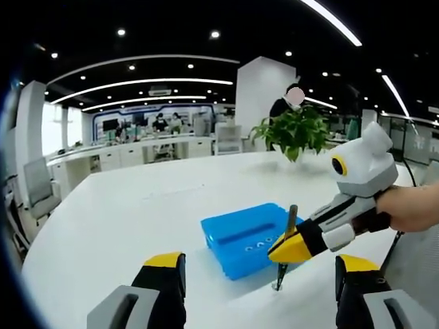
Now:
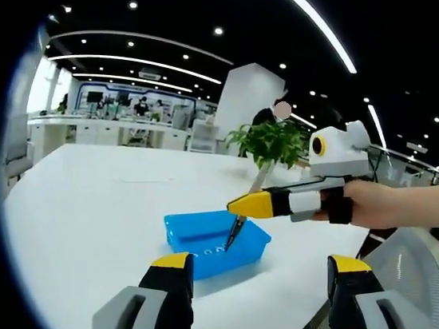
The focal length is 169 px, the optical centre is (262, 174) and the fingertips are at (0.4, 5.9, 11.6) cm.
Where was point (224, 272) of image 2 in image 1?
[265, 267]
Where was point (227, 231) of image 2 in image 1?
[270, 225]
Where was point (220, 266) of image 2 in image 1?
[261, 261]
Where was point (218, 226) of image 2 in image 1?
[258, 221]
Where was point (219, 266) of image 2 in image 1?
[260, 261]
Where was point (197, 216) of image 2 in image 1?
[234, 214]
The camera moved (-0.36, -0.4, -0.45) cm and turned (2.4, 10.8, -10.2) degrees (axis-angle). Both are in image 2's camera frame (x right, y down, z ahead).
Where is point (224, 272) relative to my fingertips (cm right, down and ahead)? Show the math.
Match in image 1: (265, 267)
Lens distortion: too large to triangulate
Depth: about 24.2 cm
Right of the camera: about -6.2 cm
Down from the camera: about 16.3 cm
Offset = (right, down, depth) - fingertips = (-6.2, 16.3, 24.2) - (0.4, 5.9, 11.6) = (-6.6, 10.4, 12.6) cm
Between the fingers? no
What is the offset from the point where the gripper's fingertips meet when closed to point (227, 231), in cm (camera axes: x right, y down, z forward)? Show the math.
Match in image 1: (270, 225)
Lens distortion: small
With the camera's turn undone = (270, 225) rotated by (-2.4, -10.8, 10.2) degrees = (228, 231)
Disparity in x = 228 - 227 = 1 px, too small to triangulate
Depth: about 35.4 cm
Right of the camera: about -7.6 cm
Down from the camera: about 12.7 cm
Offset = (right, down, depth) - fingertips = (-7.6, 12.7, 35.4) - (0.4, 5.9, 11.6) = (-8.0, 6.8, 23.8) cm
Between the fingers? no
